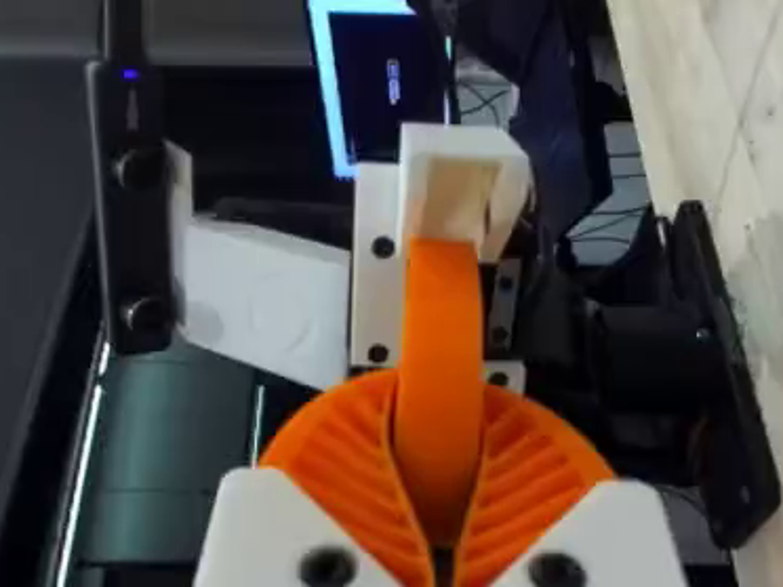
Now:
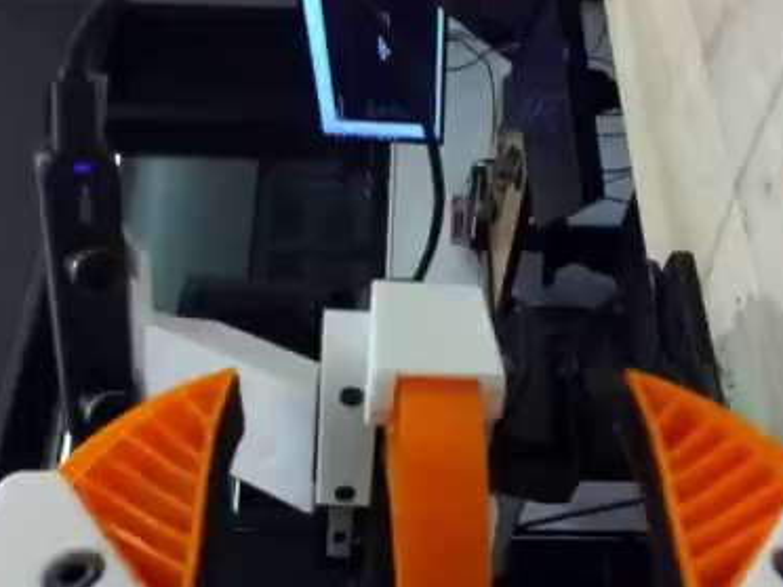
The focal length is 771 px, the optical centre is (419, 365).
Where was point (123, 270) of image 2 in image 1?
[165, 176]
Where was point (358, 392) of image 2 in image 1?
[390, 241]
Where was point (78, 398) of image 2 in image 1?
[119, 306]
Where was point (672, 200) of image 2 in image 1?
[679, 159]
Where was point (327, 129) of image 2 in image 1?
[338, 171]
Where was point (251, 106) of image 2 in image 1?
[264, 158]
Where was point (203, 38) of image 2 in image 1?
[218, 96]
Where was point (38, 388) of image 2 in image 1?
[54, 434]
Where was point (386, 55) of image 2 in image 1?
[395, 100]
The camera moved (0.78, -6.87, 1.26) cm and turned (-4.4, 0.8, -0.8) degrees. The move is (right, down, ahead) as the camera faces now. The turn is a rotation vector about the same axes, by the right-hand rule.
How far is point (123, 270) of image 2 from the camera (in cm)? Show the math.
Same point in image 1: (165, 176)
Lens distortion: small
Without the rotation = (165, 176) rotated by (4.4, -0.8, 0.8) degrees = (150, 107)
Shift in y = 107 − 270 = -163 px
Pixels from centre = 107 − 365 = -258 px
Depth = (focal length × move down − pixels from centre × move ahead) ÷ shift = (771 × (-6.87) − (-258) × 1.26) ÷ (-163) = (-5296.77 − (-325.08)) ÷ (-163) = -4971.69 ÷ (-163) = 30.5 cm
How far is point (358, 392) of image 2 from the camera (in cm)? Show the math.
Same point in image 1: (390, 241)
Lens distortion: small
Without the rotation = (390, 241) rotated by (4.4, -0.8, 0.8) degrees = (381, 179)
Shift in y = 179 − 392 = -213 px
Pixels from centre = 179 − 365 = -186 px
Depth = (focal length × move down − pixels from centre × move ahead) ÷ shift = (771 × (-6.87) − (-186) × 1.26) ÷ (-213) = (-5296.77 − (-234.36)) ÷ (-213) = -5062.41 ÷ (-213) = 23.8 cm
